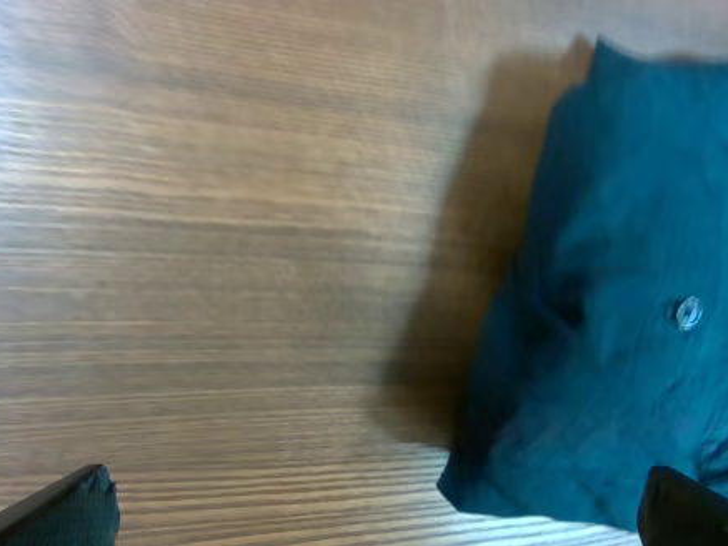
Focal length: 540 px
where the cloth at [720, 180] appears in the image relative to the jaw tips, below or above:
above
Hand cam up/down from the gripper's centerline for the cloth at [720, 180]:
up
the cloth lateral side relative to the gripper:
right
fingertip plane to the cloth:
18 cm
